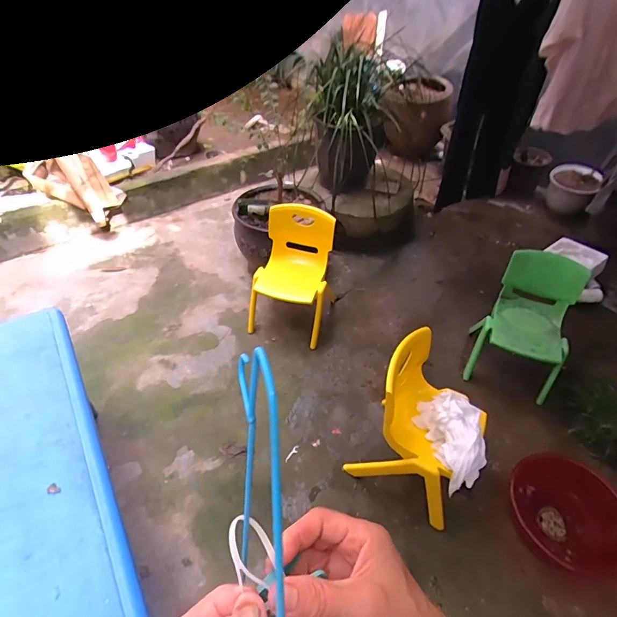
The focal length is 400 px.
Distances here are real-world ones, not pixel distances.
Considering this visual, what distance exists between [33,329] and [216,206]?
134.1 centimetres

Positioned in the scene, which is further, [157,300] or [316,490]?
[157,300]

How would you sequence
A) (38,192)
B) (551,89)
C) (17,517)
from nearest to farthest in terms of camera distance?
(17,517)
(551,89)
(38,192)

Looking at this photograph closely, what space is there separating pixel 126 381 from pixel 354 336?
952 millimetres

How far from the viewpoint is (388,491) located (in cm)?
127.4

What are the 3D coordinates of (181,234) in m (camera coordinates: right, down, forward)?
(-0.699, -0.407, 2.177)

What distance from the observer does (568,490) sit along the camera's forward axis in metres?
1.25

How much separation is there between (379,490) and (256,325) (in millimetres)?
832

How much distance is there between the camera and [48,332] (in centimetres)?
111.9

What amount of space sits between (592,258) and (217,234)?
1.78 m

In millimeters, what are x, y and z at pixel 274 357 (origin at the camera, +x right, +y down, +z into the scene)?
(-147, 209, 1701)

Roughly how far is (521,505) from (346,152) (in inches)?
58.40

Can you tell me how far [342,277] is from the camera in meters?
2.00

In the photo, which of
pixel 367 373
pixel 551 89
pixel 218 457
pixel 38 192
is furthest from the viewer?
pixel 38 192

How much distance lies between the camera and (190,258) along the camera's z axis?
2042 mm

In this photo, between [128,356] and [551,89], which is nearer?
[551,89]

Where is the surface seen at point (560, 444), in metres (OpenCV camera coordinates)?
(0.872, 0.471, 1.368)

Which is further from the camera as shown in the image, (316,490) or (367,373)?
(367,373)

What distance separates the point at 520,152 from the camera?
200.9 cm

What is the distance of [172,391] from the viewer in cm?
152.6

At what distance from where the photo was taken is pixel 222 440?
140.7cm

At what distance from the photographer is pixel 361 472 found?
1.27 m

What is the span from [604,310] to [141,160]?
2485 mm
